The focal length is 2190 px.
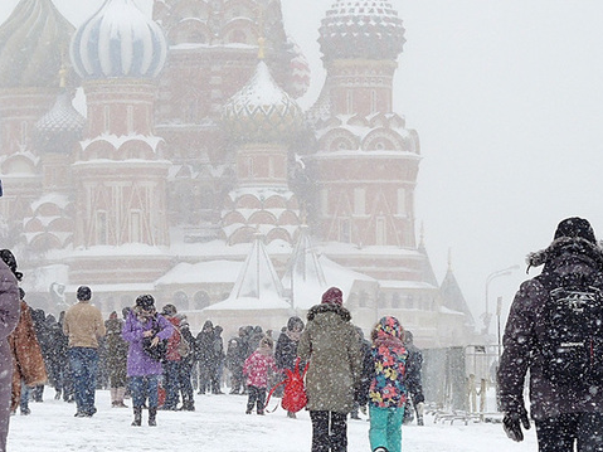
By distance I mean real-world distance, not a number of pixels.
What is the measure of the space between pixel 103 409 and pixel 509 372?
21.1 m

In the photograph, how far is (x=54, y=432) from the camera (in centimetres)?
2221

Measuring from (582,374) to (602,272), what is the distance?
493 millimetres

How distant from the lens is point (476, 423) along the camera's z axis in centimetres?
2992

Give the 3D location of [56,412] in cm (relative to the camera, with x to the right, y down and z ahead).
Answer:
(-313, 237, 2794)

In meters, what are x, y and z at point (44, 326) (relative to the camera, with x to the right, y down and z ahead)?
(-3.97, 1.55, 33.82)

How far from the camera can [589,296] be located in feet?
30.3

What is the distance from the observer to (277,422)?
28.3 m

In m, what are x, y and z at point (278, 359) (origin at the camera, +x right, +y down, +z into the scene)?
(-0.33, 1.93, 31.65)

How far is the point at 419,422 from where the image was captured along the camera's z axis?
1165 inches

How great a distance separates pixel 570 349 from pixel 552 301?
22 cm

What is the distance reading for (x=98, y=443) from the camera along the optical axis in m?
20.3

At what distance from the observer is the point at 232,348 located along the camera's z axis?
47.7 m

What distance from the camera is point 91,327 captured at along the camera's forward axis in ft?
82.3

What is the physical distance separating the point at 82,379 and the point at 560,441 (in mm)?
16943

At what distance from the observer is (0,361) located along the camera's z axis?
7.91 metres
